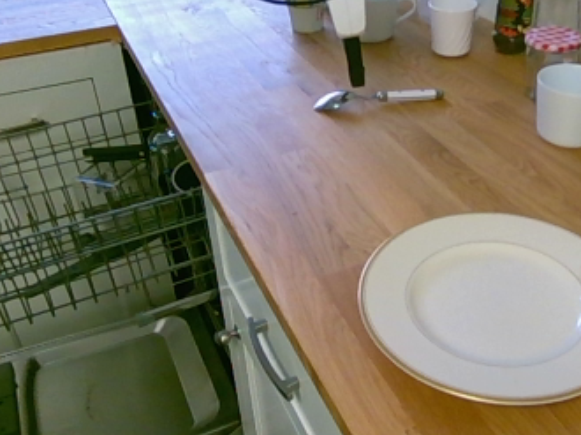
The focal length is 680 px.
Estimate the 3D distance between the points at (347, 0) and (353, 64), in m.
0.11
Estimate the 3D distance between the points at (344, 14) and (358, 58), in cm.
9.3
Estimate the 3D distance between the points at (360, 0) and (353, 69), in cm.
12.2
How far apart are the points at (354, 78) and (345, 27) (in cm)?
10.9
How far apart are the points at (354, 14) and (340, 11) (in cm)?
1.8
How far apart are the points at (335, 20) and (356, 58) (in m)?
0.09
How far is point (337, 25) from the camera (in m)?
0.84
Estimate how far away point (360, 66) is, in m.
0.92
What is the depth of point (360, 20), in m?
0.84
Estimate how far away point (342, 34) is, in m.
0.85
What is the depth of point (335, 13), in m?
0.83
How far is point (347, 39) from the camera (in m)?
0.89
